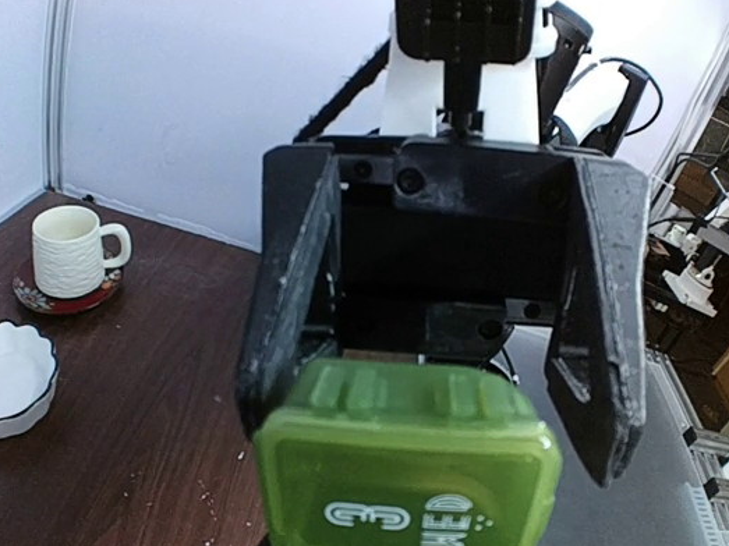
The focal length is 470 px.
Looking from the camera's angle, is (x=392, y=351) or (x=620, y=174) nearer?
(x=620, y=174)

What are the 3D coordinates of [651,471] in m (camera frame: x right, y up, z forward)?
(0.427, -0.290, 0.562)

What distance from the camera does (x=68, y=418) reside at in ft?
1.322

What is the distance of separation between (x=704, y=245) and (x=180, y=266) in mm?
1298

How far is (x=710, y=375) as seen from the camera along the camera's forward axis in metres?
2.442

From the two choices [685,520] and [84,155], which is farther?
[84,155]

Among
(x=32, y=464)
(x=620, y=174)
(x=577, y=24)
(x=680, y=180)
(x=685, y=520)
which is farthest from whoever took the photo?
(x=680, y=180)

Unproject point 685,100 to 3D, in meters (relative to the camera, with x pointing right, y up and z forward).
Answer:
(0.488, 0.278, 0.577)

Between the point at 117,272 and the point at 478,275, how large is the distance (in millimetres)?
579

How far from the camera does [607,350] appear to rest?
7.8cm

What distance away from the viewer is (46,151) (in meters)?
0.732

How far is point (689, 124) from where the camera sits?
0.588 meters

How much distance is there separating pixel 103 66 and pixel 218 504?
0.712 meters

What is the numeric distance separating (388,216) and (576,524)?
0.510 m

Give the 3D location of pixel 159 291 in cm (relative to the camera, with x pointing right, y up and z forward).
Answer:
(-28.1, -2.2, 60.2)

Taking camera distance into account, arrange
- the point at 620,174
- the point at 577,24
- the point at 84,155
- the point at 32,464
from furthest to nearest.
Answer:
the point at 84,155 > the point at 32,464 > the point at 577,24 > the point at 620,174

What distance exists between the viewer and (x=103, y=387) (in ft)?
1.474

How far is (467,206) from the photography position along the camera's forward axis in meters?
0.130

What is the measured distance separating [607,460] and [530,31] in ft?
0.347

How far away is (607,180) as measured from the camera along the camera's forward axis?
11.0 cm

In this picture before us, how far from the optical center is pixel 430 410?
0.198ft

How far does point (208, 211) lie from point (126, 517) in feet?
1.829

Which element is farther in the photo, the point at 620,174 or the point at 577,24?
the point at 577,24
